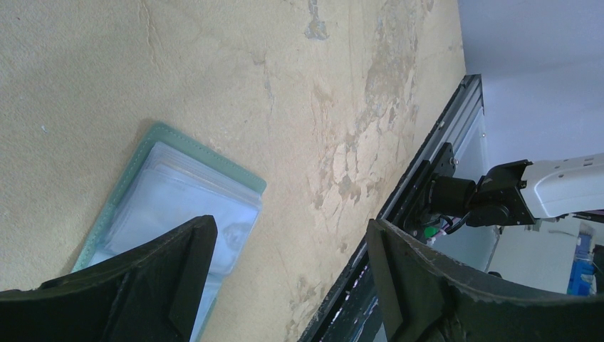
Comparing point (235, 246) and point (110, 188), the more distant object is point (235, 246).
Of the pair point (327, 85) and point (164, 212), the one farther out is point (327, 85).
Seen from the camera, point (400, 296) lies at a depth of 101 mm.
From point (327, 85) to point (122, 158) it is 199 mm.
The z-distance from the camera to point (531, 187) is 384 mm.
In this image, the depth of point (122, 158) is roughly 186 mm.
